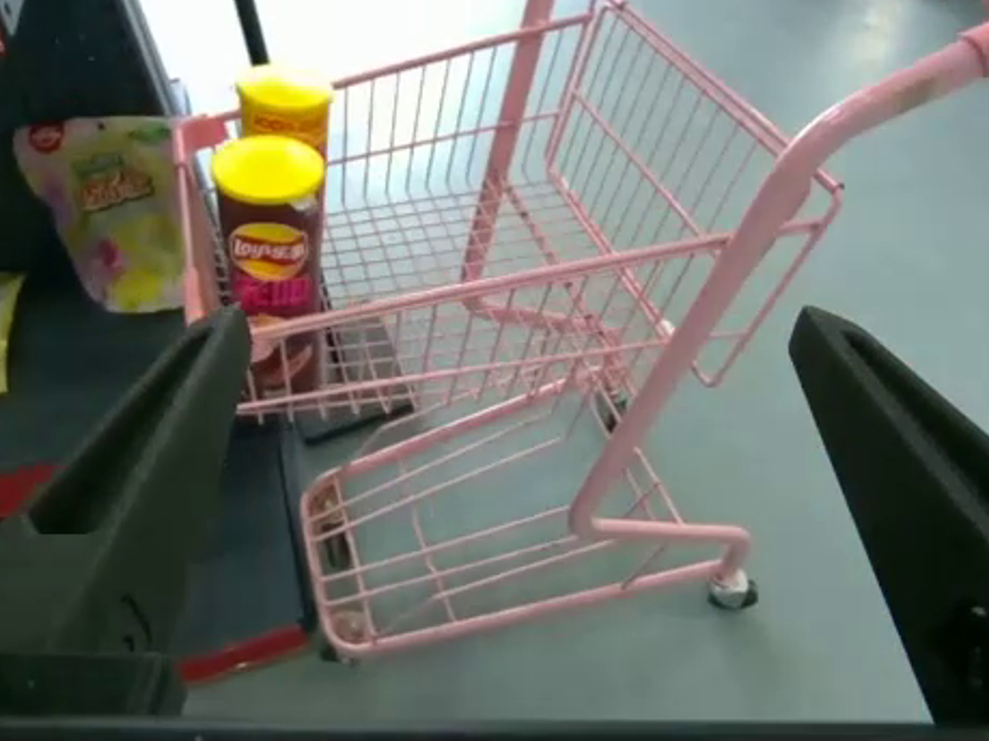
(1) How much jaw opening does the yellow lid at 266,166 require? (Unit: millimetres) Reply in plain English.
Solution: To fit around the yellow lid at 266,166, the fingers should spread 68 mm.
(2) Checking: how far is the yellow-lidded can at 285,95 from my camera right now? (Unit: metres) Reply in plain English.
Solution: The yellow-lidded can at 285,95 has a depth from the camera of 0.506 m.
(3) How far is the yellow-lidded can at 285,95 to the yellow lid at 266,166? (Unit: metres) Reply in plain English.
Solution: Straight-line distance, the yellow-lidded can at 285,95 to the yellow lid at 266,166: 0.103 m.
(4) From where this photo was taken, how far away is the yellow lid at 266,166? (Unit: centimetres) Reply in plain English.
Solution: The yellow lid at 266,166 lies at roughly 43.2 cm from the camera.
